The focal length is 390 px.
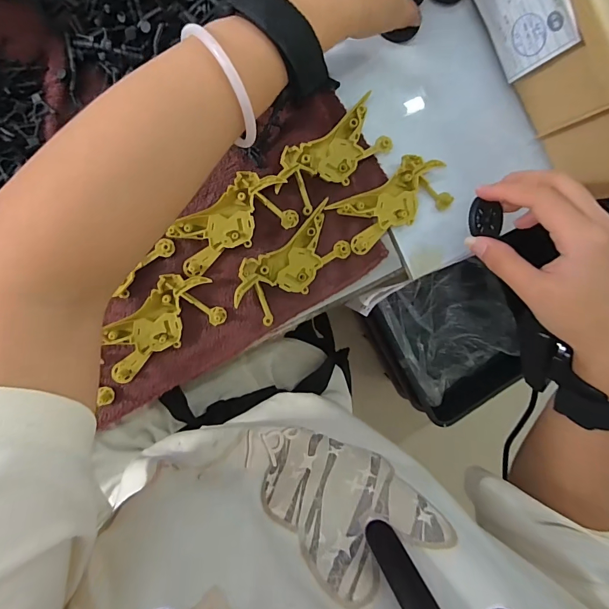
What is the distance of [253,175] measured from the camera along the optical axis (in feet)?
0.95

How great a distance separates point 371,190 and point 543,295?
0.465 feet

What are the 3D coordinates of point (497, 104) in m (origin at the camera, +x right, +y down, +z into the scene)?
(0.168, -0.176, 0.333)

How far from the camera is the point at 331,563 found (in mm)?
228

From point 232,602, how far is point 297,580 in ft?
0.11

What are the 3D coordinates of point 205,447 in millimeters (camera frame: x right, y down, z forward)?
(-80, 113, 326)

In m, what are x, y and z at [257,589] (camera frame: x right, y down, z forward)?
(-0.023, 0.137, 0.205)

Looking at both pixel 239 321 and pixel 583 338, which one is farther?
pixel 239 321

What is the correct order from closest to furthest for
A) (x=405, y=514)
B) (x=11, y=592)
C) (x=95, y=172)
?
(x=11, y=592) < (x=95, y=172) < (x=405, y=514)

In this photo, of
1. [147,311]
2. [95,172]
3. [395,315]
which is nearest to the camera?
[95,172]

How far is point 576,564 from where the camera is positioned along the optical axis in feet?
0.83

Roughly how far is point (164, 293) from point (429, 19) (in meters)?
0.32

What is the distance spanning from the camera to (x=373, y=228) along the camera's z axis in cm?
31.8

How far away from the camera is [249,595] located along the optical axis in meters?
0.20

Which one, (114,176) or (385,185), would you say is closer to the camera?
(114,176)

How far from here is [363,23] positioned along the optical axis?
22.6 centimetres

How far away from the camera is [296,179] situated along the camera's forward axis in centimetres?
30.8

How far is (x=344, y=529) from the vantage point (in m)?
0.24

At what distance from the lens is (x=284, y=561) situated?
22.4cm

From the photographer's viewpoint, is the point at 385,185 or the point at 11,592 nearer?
the point at 11,592

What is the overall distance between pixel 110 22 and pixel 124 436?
1.194 feet

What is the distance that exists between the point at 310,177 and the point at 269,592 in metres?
0.26

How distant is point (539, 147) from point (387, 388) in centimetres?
90.5
